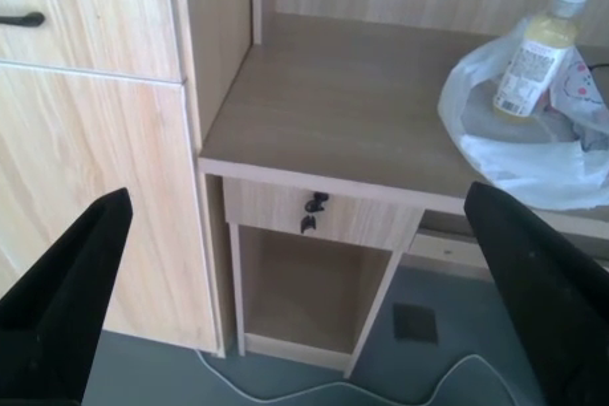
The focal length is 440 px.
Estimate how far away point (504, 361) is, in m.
1.102
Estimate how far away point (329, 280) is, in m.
1.114
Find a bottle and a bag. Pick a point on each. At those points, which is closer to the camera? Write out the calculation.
Bottle: pixel (552, 27), depth ~ 56.6 cm
Bag: pixel (552, 159), depth ~ 50.5 cm
Depths: 50.5 < 56.6
Answer: bag
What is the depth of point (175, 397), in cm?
104.1
